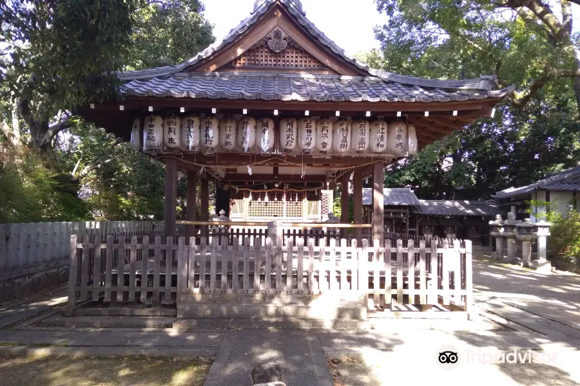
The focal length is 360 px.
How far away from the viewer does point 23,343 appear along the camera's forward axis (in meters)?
5.26

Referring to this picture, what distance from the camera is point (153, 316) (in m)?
6.34

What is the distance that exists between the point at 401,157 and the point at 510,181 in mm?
30874

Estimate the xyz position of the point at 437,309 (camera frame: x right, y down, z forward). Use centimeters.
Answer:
(286, 228, 693)

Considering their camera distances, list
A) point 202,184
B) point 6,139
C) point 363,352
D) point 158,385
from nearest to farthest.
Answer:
point 158,385 → point 363,352 → point 202,184 → point 6,139

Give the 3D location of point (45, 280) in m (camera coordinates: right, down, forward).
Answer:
(-6.39, 2.28, 9.31)

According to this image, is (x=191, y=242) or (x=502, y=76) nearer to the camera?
(x=191, y=242)

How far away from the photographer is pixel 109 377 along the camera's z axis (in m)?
4.32

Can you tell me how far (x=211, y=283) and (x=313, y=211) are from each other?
8.26 metres

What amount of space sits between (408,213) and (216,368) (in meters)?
26.9

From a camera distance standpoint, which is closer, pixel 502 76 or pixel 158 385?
pixel 158 385

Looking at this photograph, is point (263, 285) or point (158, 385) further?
point (263, 285)

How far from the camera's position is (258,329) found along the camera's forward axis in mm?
5859

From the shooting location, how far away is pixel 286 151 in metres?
7.34

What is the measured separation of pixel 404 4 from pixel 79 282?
57.8 feet

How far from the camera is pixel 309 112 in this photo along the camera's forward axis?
703cm

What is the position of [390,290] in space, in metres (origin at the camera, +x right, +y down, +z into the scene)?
(1.84, 1.79, 6.53)

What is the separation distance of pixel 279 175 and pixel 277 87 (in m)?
5.38

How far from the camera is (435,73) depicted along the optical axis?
1827 centimetres

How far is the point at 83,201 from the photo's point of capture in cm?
1562

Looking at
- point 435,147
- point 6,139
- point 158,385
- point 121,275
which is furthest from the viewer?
point 435,147

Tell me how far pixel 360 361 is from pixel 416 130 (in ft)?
19.6

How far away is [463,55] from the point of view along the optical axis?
17.7 m
